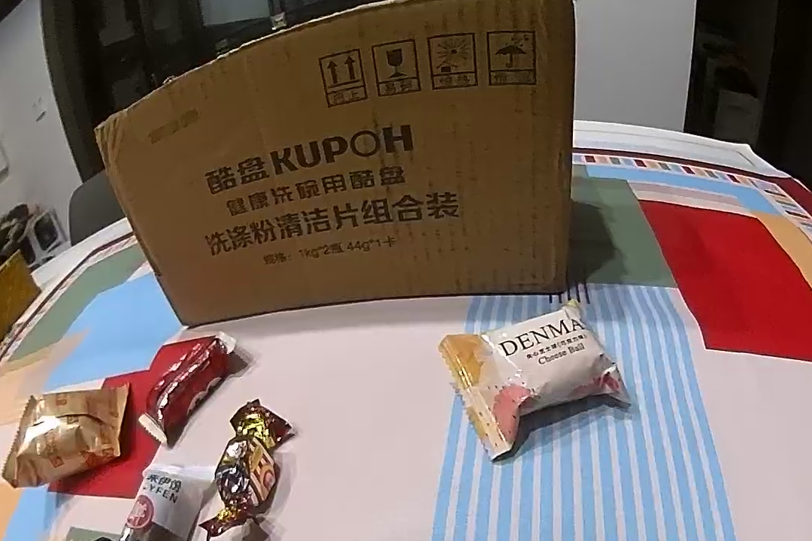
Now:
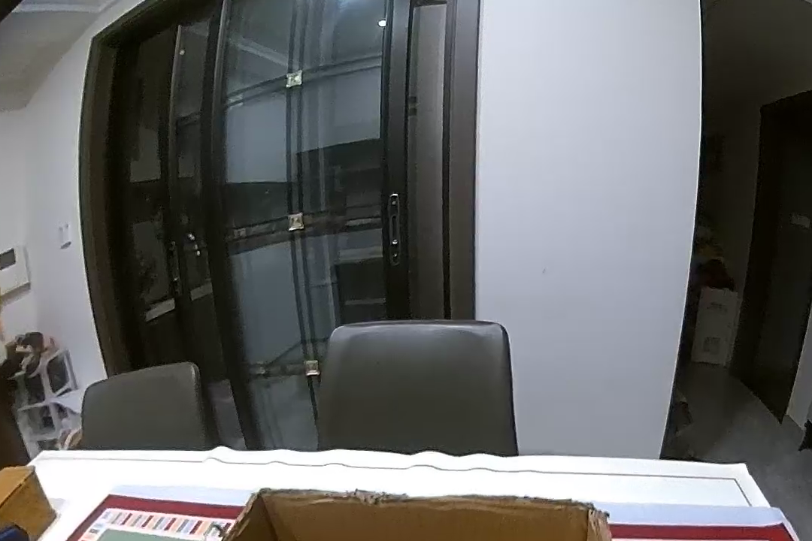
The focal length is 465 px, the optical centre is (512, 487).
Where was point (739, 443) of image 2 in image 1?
hidden
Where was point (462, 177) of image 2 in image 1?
out of view
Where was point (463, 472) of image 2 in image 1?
hidden
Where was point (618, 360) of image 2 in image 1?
[624, 113]
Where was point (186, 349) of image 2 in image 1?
hidden
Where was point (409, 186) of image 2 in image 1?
out of view
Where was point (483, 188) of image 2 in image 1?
out of view
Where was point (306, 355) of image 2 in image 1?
hidden
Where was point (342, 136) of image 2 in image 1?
out of view
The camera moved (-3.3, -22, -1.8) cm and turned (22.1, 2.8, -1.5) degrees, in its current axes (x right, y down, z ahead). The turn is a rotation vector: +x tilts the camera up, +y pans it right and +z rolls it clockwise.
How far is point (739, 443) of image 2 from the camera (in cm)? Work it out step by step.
Match in image 1: hidden, so can't triangulate
Estimated depth ≈ 221.5 cm
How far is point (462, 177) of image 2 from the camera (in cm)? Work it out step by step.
Match in image 1: out of view, so can't triangulate
Estimated depth ≈ 101.7 cm
